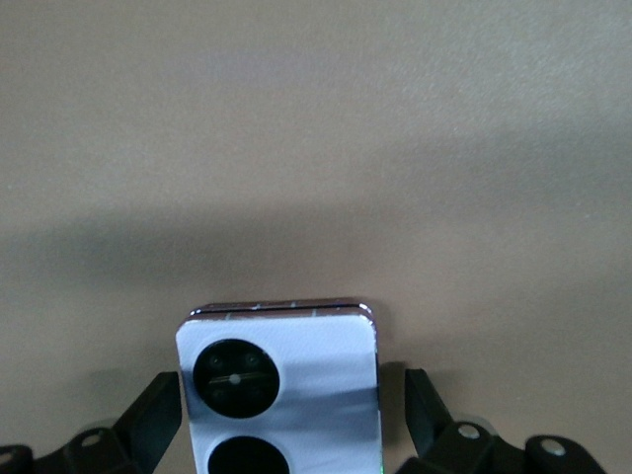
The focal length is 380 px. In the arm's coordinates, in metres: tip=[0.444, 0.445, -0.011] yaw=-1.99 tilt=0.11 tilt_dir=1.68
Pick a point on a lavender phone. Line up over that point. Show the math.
Lavender phone: pixel (281, 395)
Spot straight below the gripper: (293, 377)
Gap right in the picture: about 0.000 m
Gap up in the picture: about 0.009 m (measured in the arm's xy plane; from this camera angle, the point appears below the landing spot)
Picture right, in the arm's axes = (cos(yaw), sin(yaw)) = (cos(-1.99), sin(-1.99)) = (-0.407, -0.913)
Picture up, in the arm's axes = (-sin(yaw), cos(yaw)) = (0.913, -0.407)
Move = gap right * picture right + gap up * picture up = 0.000 * (-0.407, -0.913) + 0.009 * (0.913, -0.407) = (0.008, -0.004) m
Goal = tip + move = (0.444, 0.445) + (0.008, -0.004) = (0.452, 0.441) m
Length of the move = sqrt(0.008^2 + (-0.004)^2) = 0.009 m
Lined up before moving (within 0.02 m)? 0.009 < 0.02, so yes
